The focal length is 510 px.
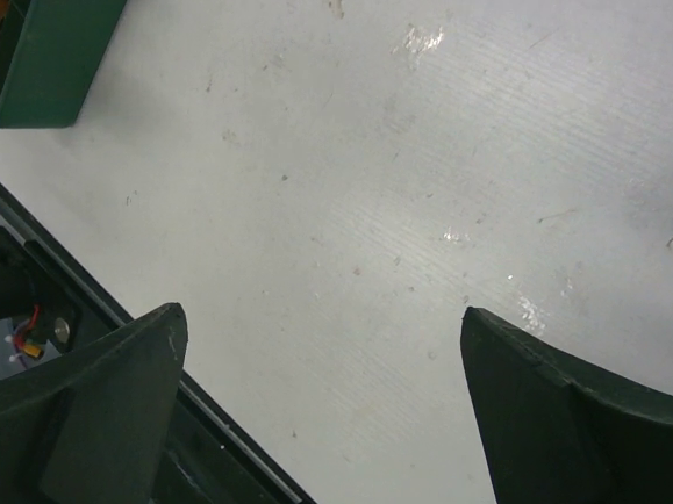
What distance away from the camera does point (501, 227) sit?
30.9 centimetres

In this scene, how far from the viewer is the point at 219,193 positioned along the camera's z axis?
43.2cm

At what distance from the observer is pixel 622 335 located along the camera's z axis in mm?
280

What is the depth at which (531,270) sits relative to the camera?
30.3cm

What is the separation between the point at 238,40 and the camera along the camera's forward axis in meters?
0.401

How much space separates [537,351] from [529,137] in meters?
0.220

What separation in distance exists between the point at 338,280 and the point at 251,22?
0.695 ft

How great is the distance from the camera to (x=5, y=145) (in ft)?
2.040

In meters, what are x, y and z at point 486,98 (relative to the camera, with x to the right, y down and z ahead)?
(0.090, -0.093, 0.304)

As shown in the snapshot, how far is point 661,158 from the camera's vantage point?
0.261 m

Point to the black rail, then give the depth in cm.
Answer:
[76,314], 56.6 cm

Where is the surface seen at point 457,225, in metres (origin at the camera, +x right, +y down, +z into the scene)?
(0.077, -0.017, 0.324)

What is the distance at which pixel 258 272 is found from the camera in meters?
0.419

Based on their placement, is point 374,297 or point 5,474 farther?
point 374,297

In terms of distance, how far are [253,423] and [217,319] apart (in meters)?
0.097

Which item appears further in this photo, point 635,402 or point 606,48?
point 606,48

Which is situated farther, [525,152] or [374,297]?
[374,297]

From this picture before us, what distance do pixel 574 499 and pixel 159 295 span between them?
0.463m
